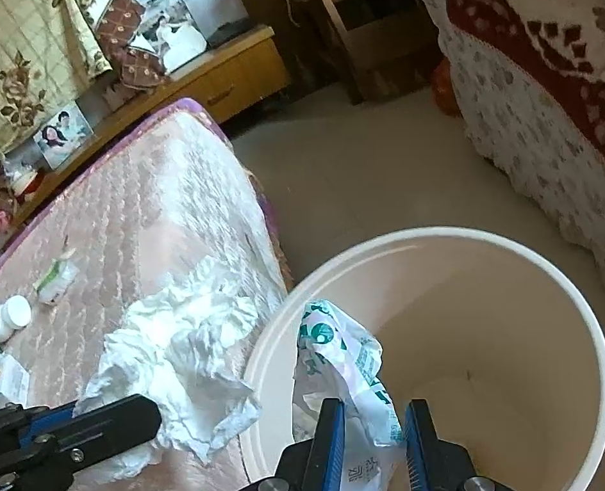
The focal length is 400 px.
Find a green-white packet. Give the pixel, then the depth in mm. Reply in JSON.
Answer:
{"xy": [55, 280], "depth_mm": 378}

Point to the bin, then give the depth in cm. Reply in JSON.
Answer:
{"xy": [600, 370], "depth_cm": 17.7}

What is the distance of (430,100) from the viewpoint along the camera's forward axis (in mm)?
1220

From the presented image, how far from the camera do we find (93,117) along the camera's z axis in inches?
60.08

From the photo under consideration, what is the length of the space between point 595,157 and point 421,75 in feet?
3.311

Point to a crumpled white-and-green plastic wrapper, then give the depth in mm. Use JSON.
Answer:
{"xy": [343, 363], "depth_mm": 112}

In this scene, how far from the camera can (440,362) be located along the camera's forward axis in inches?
16.66

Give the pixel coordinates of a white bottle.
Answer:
(10, 315)

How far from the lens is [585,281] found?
22.34 inches

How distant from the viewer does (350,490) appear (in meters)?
0.107

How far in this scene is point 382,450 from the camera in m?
0.105

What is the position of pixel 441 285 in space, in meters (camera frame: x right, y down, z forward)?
(0.123, 0.034, 0.334)

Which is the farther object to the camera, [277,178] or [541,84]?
[277,178]

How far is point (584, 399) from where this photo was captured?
0.656 ft

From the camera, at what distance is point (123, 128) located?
1388mm

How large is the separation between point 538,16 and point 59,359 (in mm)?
657

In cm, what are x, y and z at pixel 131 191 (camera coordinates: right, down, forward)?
(-22.4, -7.6, 48.1)

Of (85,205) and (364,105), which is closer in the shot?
(85,205)

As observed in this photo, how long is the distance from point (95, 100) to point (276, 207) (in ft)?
3.507

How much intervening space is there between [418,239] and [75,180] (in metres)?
0.766

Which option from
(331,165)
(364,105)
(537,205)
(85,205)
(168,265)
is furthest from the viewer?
(364,105)
